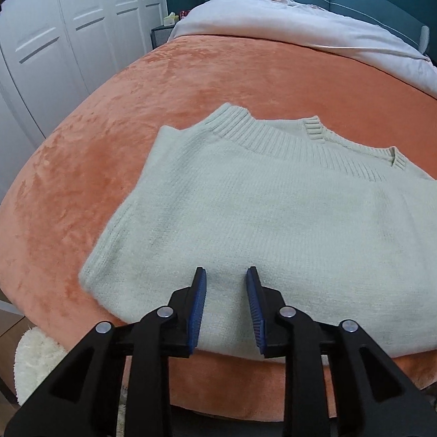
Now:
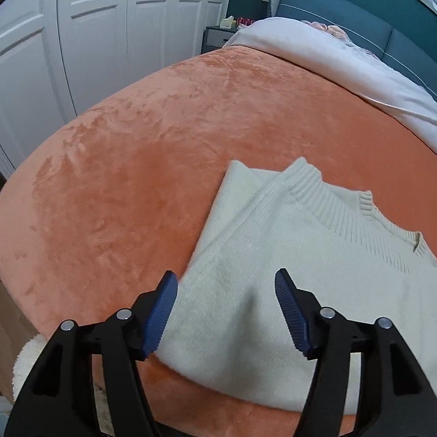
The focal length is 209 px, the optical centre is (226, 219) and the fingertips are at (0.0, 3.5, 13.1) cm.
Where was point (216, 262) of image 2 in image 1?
[135, 204]
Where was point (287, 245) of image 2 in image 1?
[211, 177]
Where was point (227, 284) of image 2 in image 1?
[143, 218]
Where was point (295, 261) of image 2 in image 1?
[223, 189]
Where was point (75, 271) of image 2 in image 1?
[47, 256]
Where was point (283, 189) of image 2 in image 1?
[202, 131]
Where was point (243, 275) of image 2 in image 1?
[159, 208]
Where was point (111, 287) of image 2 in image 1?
[73, 259]
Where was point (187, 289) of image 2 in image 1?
[112, 232]
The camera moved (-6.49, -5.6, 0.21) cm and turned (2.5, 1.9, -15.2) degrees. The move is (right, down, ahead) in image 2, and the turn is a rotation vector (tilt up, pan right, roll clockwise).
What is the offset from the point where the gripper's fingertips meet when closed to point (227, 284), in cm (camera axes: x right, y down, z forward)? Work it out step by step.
In image 1: (143, 218)
Lens distortion: small
Without the rotation = (143, 218) rotated by (-2.5, -1.9, 15.2) degrees = (137, 204)
Shift in x = 137 - 227 = -90 px
Pixels from centre = 137 - 226 = -89 px
Depth = (focal length × move right - pixels from centre × move ahead) / shift = (209 × (-6.49) - (-89) × 0.21) / (-90) = (-1356.41 - (-18.69)) / (-90) = -1337.72 / (-90) = 14.9 cm
Right of the camera ≈ 0.1 cm
Down from the camera ≈ 4.8 cm
From the fingertips = (right, down, depth) - fingertips = (0.1, 4.8, 14.9) - (0.0, 3.5, 13.1) = (0.1, 1.3, 1.8) cm
Would the fingertips close on that exact spot? maybe
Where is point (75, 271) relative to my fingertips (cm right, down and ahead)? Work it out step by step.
In image 1: (47, 256)
Lens distortion: too large to triangulate
Depth ≈ 15.7 cm
Right of the camera ≈ -14.4 cm
Down from the camera ≈ 5.0 cm
From the fingertips = (right, down, depth) - fingertips = (-14.4, 5.0, 15.7) - (0.0, 3.5, 13.1) = (-14.4, 1.5, 2.6) cm
Would the fingertips close on that exact spot? no
